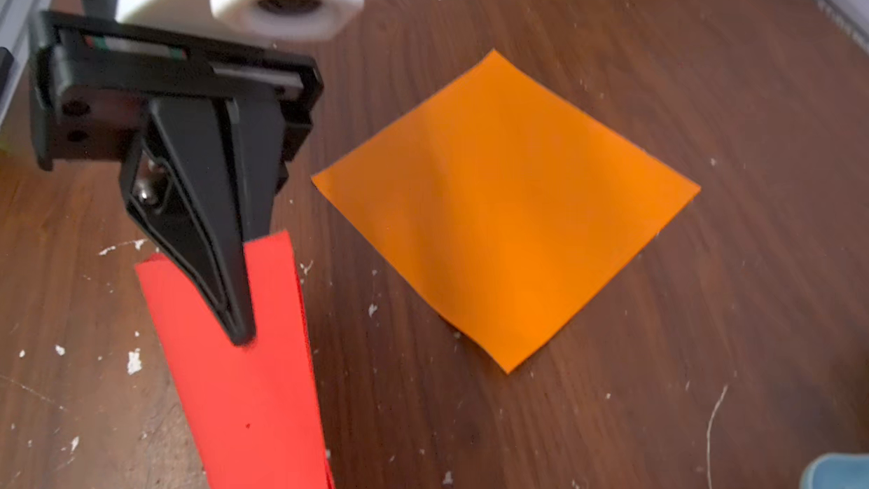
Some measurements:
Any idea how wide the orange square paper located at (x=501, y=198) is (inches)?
7.5 inches.
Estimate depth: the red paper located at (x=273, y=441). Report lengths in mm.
154 millimeters.
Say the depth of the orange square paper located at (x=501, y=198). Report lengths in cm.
32.8 centimeters.
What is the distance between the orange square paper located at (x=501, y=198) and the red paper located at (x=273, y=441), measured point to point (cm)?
23.2 centimeters.
